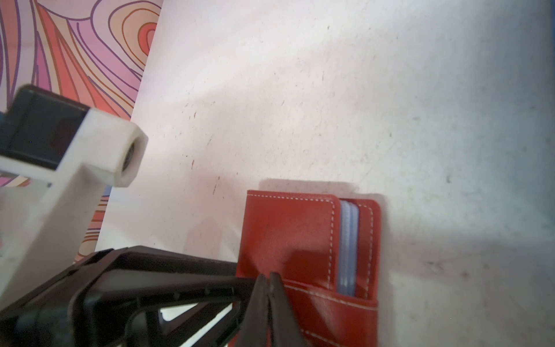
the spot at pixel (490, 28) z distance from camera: 3.3 inches.
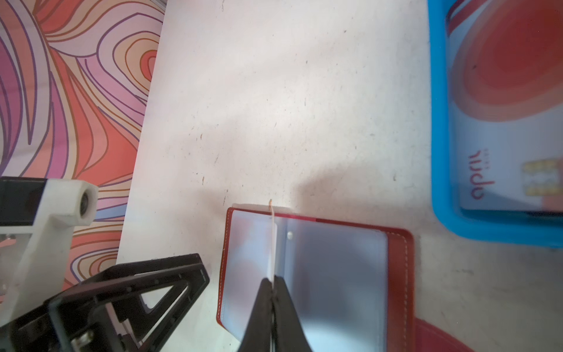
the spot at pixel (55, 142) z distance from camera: 16.6 inches.
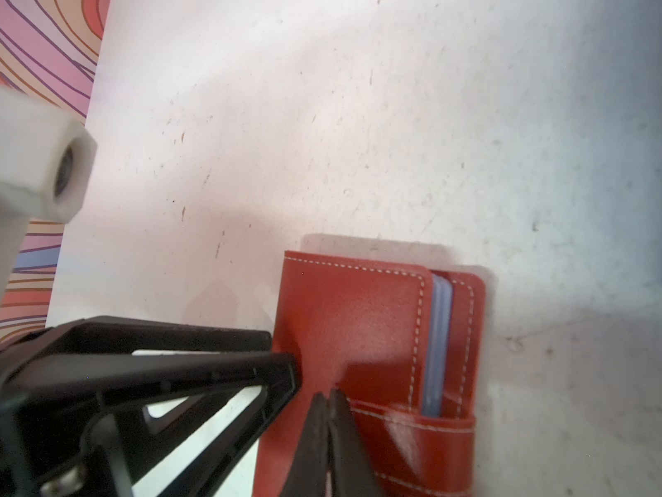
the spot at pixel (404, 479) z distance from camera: 3.3 inches.
